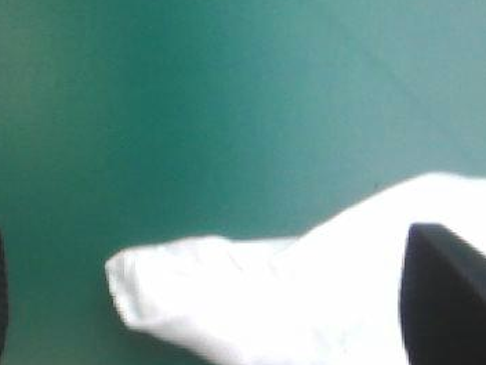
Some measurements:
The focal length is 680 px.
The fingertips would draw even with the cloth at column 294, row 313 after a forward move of 9.4 cm.
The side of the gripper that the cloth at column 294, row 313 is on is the right.
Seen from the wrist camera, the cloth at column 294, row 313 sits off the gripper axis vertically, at 8.4 cm down.
